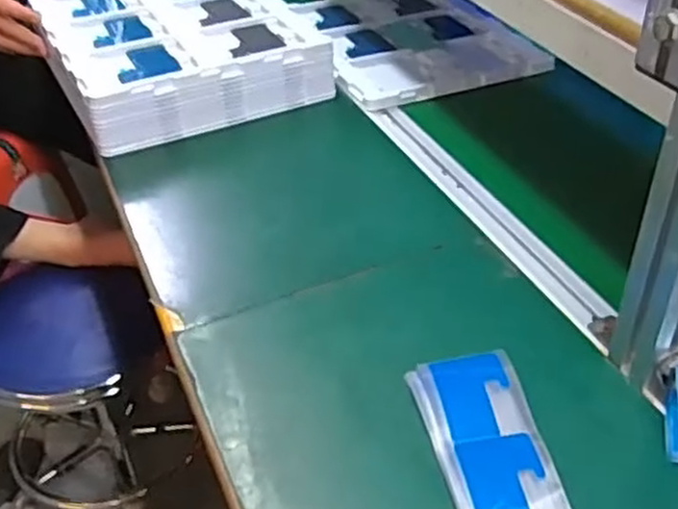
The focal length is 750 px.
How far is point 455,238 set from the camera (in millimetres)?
680

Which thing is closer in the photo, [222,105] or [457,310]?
[457,310]

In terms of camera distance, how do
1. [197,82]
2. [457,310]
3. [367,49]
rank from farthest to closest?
[367,49]
[197,82]
[457,310]

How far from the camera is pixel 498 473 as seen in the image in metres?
0.489

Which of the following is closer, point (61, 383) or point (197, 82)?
point (197, 82)

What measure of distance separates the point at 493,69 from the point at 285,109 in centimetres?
26.9

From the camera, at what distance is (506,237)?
68.3 cm

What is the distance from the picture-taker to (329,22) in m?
1.057

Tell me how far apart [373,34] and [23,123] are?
0.780 m

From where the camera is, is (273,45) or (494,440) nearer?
(494,440)

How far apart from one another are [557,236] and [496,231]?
2.41 inches

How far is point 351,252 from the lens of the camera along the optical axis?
67.9 centimetres

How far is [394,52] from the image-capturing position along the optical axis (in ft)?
3.154

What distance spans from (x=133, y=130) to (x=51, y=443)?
2.589ft

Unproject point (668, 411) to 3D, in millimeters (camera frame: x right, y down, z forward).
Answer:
(235, 111, 514)

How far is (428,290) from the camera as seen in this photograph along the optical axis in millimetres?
641

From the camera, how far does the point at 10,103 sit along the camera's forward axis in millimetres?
1431

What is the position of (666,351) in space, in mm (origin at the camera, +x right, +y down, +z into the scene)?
(236, 70, 519)

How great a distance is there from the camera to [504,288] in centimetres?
63.6

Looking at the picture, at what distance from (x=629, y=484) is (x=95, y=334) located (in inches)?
31.04

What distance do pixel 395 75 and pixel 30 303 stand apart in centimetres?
62.0

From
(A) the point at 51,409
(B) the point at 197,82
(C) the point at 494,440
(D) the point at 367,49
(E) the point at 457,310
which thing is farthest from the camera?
(A) the point at 51,409

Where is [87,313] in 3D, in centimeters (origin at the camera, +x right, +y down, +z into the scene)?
(-35.1, 8.2, 109.0)
